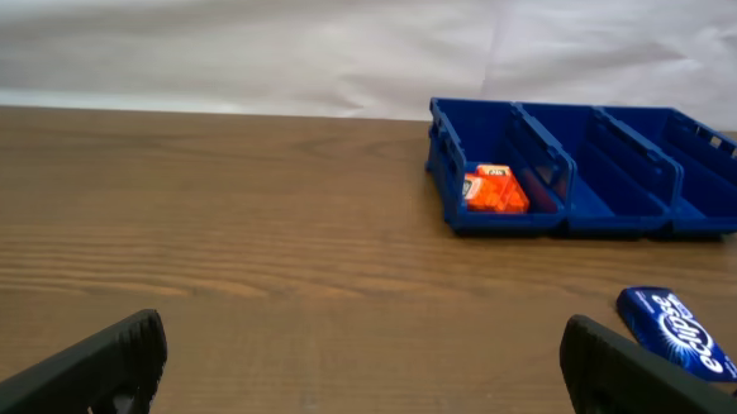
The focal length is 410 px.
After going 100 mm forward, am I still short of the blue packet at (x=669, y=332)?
yes
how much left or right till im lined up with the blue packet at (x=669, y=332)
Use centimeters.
right by 20.0 cm
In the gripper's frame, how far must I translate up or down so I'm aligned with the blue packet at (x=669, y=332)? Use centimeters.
down by 13.3 cm
